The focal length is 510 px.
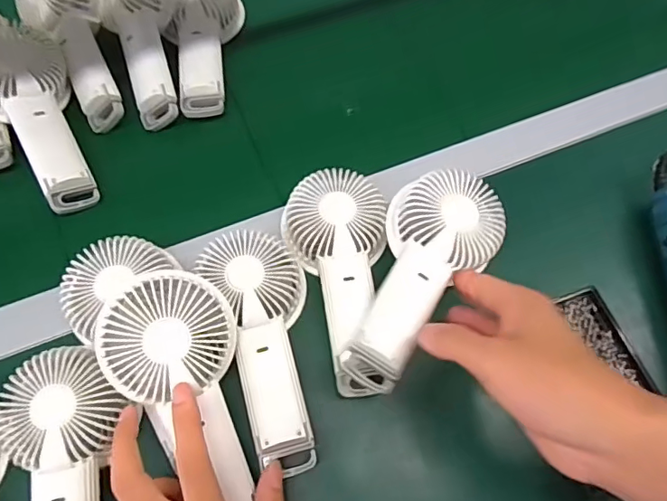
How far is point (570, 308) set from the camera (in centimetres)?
40.5

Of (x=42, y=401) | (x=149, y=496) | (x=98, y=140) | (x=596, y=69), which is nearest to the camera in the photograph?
(x=149, y=496)

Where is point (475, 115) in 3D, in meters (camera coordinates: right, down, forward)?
(0.267, -0.254, 0.956)

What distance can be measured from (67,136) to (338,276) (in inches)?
10.58

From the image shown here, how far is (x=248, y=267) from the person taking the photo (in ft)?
1.234

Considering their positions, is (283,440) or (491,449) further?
(491,449)

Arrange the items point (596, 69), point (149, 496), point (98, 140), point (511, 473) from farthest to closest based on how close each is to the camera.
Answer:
point (596, 69) > point (98, 140) > point (511, 473) > point (149, 496)

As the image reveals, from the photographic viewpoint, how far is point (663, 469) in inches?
9.24

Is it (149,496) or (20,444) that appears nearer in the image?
(149,496)

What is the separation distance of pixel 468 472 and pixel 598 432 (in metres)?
0.172

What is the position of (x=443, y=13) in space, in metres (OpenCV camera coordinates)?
(0.186, -0.402, 0.863)

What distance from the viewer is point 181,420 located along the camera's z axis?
0.298 meters

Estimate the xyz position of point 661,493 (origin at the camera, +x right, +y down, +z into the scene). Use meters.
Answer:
(0.153, 0.113, 0.238)

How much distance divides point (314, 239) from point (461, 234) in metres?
0.113

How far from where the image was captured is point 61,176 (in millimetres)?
423

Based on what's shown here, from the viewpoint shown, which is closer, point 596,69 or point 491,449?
point 491,449

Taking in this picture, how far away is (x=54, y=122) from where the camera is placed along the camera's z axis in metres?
0.436

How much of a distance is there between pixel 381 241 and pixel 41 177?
28.7 cm

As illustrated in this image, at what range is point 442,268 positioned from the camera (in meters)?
0.368

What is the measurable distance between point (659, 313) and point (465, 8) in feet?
2.079

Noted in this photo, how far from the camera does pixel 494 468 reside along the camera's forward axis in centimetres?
38.7

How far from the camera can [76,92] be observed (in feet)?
1.541

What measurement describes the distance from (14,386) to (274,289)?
0.603 feet
